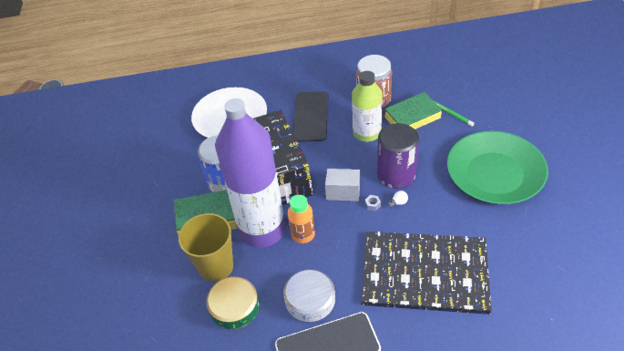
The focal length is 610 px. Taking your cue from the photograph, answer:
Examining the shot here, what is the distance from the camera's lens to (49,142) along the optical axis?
4.363 feet

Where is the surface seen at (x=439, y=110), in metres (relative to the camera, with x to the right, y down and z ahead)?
(0.264, -0.134, 1.273)

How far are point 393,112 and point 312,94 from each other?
0.634 feet

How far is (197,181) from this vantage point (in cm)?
122.5

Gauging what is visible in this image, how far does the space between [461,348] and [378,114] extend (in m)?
0.483

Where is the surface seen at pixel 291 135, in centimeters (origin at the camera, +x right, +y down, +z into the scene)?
(-4.0, -7.6, 116.6)

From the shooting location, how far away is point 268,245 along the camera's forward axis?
110.9 cm

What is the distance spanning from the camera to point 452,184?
1175mm

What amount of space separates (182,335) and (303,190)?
0.347m

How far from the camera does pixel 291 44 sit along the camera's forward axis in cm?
292.2

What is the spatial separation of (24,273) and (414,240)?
714 millimetres

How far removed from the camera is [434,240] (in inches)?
42.54

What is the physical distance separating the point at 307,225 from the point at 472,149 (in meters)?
0.381

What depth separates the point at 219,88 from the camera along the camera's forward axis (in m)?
1.406

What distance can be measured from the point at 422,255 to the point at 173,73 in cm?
75.8

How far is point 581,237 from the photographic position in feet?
3.536

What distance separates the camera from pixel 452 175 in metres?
1.158

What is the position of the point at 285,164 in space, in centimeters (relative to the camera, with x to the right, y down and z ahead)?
(-4.9, -2.0, 111.8)
